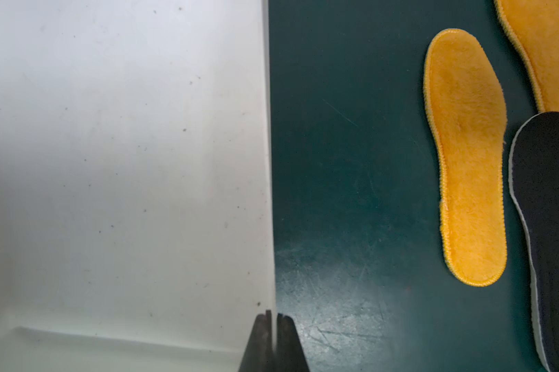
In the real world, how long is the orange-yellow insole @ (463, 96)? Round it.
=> roughly 9 in
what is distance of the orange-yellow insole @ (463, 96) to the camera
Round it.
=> roughly 9 in
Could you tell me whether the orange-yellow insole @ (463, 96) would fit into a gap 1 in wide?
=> no
